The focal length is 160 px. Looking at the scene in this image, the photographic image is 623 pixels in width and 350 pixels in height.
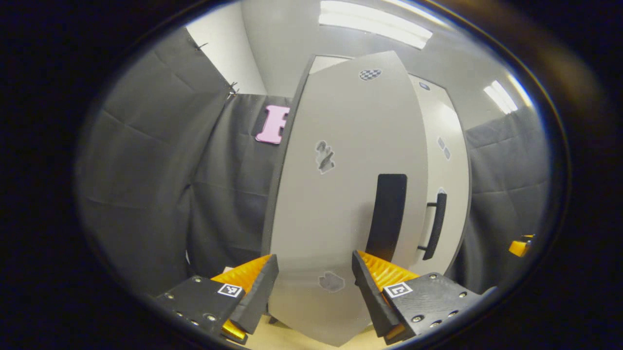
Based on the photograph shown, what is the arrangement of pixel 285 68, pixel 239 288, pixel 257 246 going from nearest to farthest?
1. pixel 239 288
2. pixel 257 246
3. pixel 285 68

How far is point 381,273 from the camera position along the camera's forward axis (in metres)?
0.091

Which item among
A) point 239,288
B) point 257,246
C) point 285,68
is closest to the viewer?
point 239,288

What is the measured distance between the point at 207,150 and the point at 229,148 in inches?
6.79

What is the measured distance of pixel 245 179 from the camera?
975mm

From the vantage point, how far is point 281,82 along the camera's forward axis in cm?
218.5

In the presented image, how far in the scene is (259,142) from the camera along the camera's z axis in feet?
3.379

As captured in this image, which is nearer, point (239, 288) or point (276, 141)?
point (239, 288)

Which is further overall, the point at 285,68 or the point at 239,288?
the point at 285,68

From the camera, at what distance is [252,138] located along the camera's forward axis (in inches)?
40.29

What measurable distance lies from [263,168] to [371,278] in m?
1.010

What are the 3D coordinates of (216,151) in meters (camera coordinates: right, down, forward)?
(-0.689, -0.215, 0.946)

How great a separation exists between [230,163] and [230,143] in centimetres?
16.9

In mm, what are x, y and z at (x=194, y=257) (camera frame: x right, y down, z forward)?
(-918, 699, 790)

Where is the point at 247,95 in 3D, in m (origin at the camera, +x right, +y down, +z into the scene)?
(-0.547, -0.798, 1.056)

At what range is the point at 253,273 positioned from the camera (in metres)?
0.096

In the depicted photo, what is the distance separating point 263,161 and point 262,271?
98.4 cm

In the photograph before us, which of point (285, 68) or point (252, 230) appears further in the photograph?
point (285, 68)

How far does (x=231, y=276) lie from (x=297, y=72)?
2.714 metres

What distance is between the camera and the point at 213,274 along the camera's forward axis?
804 millimetres

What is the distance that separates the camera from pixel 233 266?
856 millimetres

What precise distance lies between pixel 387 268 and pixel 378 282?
23 millimetres

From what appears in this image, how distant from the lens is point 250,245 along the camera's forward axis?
2.979 ft
